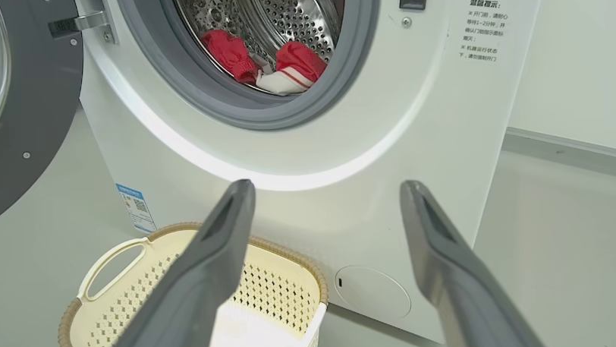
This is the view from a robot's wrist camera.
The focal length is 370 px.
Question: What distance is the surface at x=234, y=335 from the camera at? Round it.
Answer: About 21 in.

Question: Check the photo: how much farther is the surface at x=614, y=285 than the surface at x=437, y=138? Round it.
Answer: About 10 in.

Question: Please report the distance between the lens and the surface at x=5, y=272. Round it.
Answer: About 25 in.

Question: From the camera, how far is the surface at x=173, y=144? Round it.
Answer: About 20 in.

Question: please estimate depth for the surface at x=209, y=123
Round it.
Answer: About 19 in.

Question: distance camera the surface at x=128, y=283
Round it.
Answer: About 19 in.

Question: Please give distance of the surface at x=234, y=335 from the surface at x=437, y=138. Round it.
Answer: About 16 in.

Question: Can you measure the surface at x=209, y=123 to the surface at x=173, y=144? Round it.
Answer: About 3 in.

